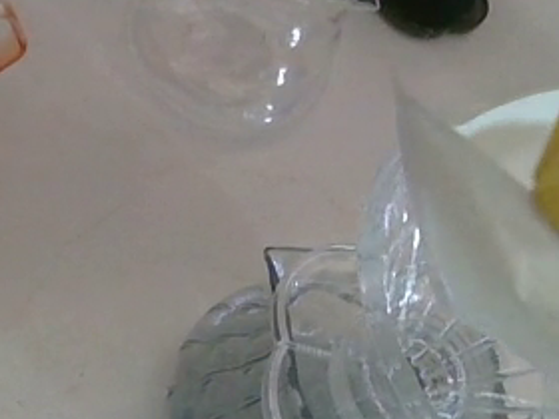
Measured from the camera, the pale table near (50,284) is 32.4 centimetres away.
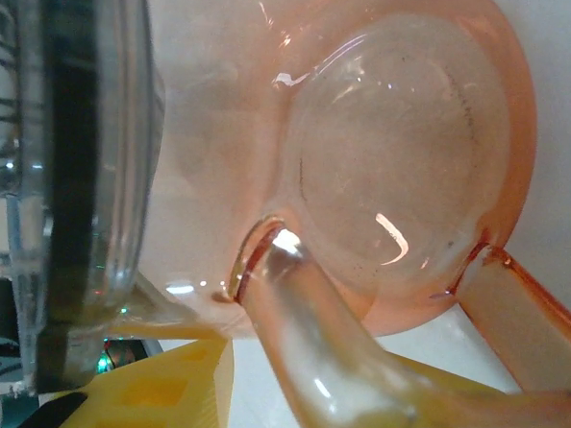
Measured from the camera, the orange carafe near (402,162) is 10.5 centimetres away.
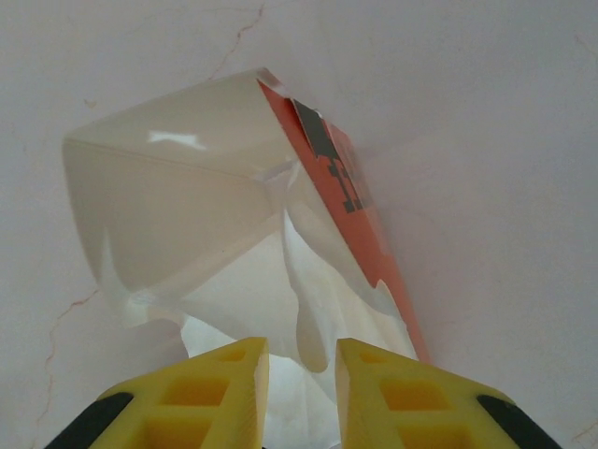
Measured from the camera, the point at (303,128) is 9.0 centimetres away.
